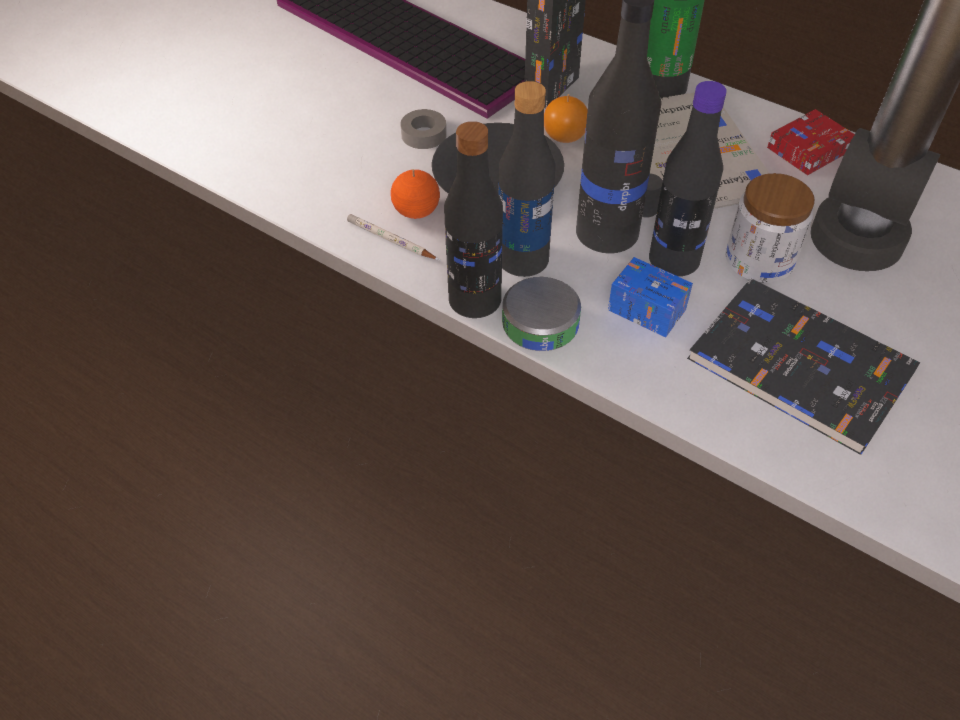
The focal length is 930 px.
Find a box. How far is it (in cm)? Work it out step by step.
Location: (649, 296)
Edge pixels: (615, 280), (683, 312)
Size in pixels = sqrt((683 - 615)**2 + (312 - 280)**2) = 75 px
Actual size ~ 8.2 cm
Depth = focal length * actual size / size in pixels = 930 * 8.2 / 75 = 101.7 cm
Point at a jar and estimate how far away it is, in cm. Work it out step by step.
Location: (770, 227)
Edge pixels: (752, 278), (787, 175)
Size in pixels = sqrt((787 - 752)**2 + (278 - 175)**2) = 109 px
Actual size ~ 11.7 cm
Depth = focal length * actual size / size in pixels = 930 * 11.7 / 109 = 99.8 cm
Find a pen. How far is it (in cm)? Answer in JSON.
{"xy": [390, 236], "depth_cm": 110.3}
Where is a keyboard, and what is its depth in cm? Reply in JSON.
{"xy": [421, 48], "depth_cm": 133.9}
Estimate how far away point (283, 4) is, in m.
1.426
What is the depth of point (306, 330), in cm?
182.8
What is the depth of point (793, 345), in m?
0.985
